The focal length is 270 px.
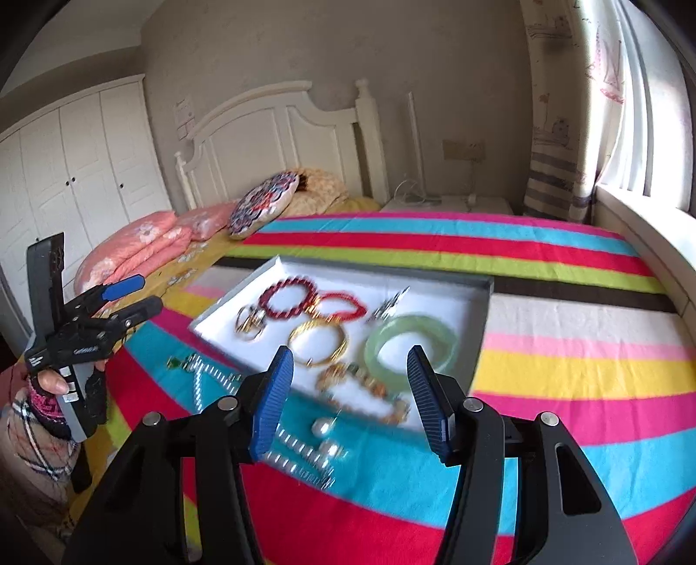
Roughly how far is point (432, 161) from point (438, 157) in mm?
35

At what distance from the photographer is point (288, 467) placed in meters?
0.157

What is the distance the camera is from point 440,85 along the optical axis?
0.804 m

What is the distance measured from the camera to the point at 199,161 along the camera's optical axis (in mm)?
1494

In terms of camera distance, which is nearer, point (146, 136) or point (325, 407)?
point (325, 407)

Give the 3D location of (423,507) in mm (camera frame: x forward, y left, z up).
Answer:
(119, -45, -135)

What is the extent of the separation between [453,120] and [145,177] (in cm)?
231.2

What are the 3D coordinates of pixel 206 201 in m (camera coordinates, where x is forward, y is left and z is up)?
(1.687, 1.040, 0.629)

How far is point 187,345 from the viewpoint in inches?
11.62

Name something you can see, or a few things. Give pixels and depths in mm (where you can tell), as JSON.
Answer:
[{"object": "silver chain necklace", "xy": [299, 456]}, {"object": "beaded bracelet", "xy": [368, 384]}, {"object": "striped bedspread", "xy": [566, 391], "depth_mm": 153}, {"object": "gold bangle", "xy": [319, 343]}, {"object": "grey-rimmed tray", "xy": [485, 313], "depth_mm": 216}, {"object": "green pendant", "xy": [173, 360], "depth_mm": 273}]

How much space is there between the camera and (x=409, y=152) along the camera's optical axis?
103.1cm

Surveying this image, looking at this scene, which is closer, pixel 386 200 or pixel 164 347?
pixel 164 347

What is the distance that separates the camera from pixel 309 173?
116.6cm

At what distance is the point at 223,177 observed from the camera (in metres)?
1.495

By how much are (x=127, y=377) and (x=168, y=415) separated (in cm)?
12.9

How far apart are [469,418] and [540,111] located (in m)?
0.904

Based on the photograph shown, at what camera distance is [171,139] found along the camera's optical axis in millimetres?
1532

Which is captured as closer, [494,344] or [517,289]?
[494,344]
